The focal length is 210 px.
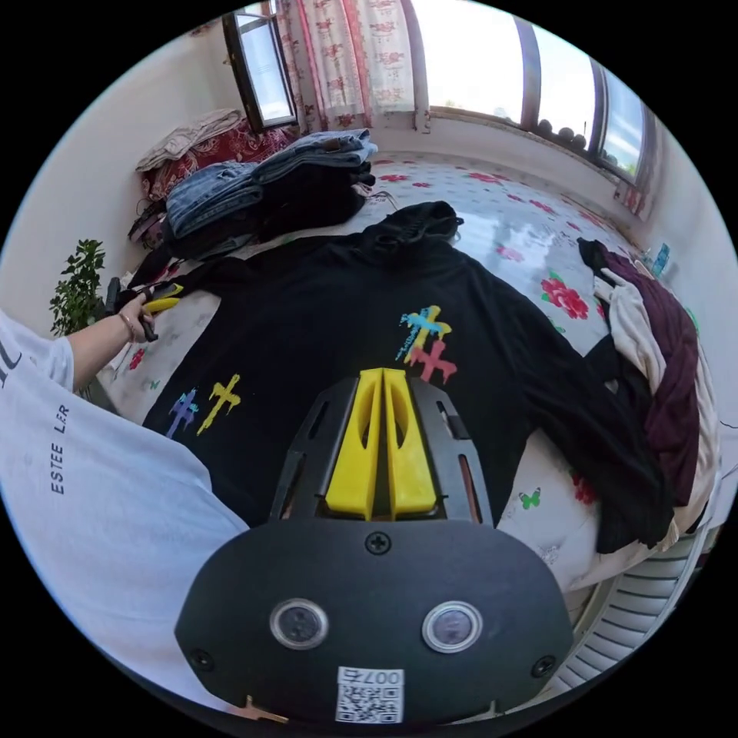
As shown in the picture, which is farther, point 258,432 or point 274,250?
point 274,250

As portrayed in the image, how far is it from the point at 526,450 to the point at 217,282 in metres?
0.789

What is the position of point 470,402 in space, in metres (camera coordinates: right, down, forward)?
(0.138, 0.037, 0.279)

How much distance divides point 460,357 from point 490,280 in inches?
8.42

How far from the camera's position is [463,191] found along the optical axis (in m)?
0.682

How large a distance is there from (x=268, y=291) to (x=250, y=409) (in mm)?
263

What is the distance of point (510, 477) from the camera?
0.759 ft

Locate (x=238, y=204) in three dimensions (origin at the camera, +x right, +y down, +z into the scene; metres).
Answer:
(-0.395, -0.513, 0.447)

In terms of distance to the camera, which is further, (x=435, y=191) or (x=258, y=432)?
(x=435, y=191)

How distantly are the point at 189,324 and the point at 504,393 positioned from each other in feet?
2.357

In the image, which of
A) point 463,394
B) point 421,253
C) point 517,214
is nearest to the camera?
point 463,394

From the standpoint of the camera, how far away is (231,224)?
0.512 meters

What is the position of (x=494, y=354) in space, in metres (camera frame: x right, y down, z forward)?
(0.199, -0.034, 0.311)

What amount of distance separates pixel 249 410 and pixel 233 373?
8.4cm

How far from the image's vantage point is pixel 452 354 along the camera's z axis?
319mm

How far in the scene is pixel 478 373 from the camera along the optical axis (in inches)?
11.75

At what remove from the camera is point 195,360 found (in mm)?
357

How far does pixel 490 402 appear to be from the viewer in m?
0.274

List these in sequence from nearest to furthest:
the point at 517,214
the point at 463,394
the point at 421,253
the point at 463,394, the point at 421,253, the point at 517,214

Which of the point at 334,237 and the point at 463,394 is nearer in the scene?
the point at 463,394

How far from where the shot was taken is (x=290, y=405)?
12.09 inches

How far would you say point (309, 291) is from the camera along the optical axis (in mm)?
405

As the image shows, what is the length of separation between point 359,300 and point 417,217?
0.330 metres
